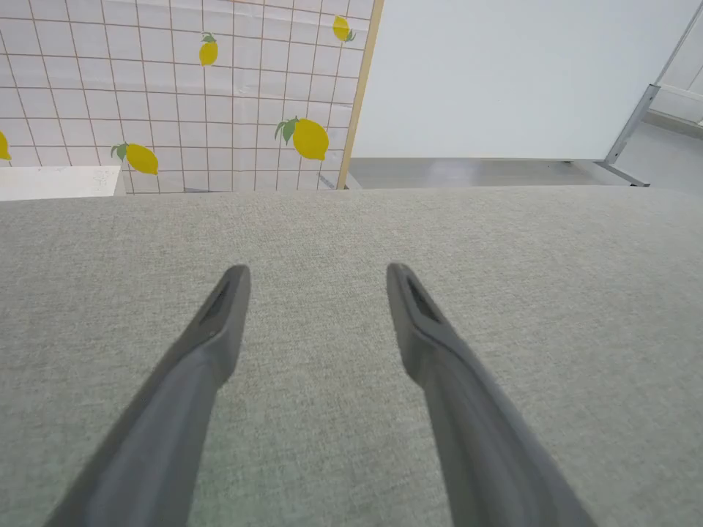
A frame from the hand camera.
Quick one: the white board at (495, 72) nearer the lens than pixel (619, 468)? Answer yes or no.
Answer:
no
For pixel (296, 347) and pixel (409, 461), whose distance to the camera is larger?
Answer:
pixel (296, 347)
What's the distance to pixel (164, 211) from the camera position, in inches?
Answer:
8.1
